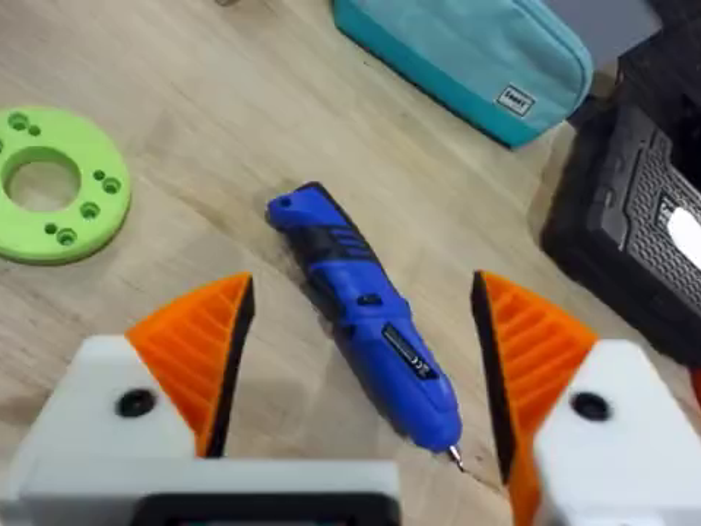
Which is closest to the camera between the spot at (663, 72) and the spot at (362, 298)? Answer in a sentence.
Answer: The spot at (362, 298) is closer to the camera.
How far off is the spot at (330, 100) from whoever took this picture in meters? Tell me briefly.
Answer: 0.415 meters, roughly.
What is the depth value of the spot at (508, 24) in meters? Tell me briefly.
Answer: Close to 0.405 meters.
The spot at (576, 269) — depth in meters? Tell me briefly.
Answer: Roughly 0.485 meters.
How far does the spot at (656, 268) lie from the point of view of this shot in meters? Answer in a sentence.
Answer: I'd say 0.459 meters.
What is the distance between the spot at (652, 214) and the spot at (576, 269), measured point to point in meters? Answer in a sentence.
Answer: The distance is about 0.081 meters.
